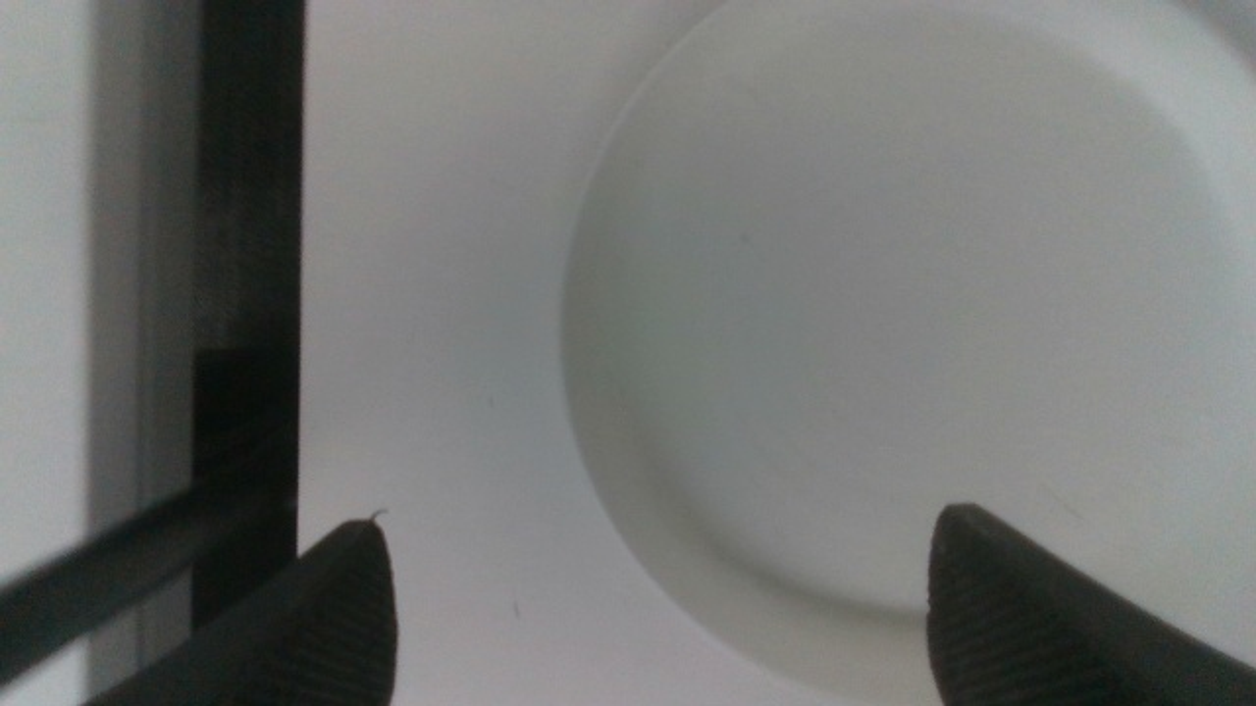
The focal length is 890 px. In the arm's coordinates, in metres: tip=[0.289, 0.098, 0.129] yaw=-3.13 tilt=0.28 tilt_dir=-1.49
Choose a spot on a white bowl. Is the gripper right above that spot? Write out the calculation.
White bowl: pixel (923, 336)
Spot straight below the gripper: (659, 421)
Error right in the image: about 0.068 m
Error up in the image: about 0.018 m
Image right, in the arm's axes = (cos(yaw), sin(yaw)) = (cos(-3.13), sin(-3.13)) = (-1.000, -0.012)
Image up, in the arm's axes = (-sin(yaw), cos(yaw)) = (0.012, -1.000)
Move = error right * image right + error up * image up = 0.068 * (-1.000, -0.012) + 0.018 * (0.012, -1.000) = (-0.068, -0.019) m
Goal = tip + move = (0.289, 0.098) + (-0.068, -0.019) = (0.221, 0.079) m
Distance to move = sqrt((-0.068)^2 + (-0.019)^2) = 0.071 m
Lined up (within 0.02 m)? 0.071 >= 0.02, so no
